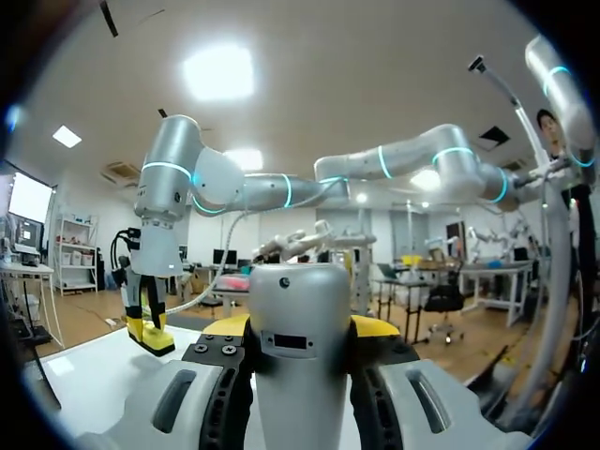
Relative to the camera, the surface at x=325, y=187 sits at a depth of 0.6 meters.
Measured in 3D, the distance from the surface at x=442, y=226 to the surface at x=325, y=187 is 5.9 meters.
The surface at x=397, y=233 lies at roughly 5.2 meters from the camera.
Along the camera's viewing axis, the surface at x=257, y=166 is 3.4 meters out.
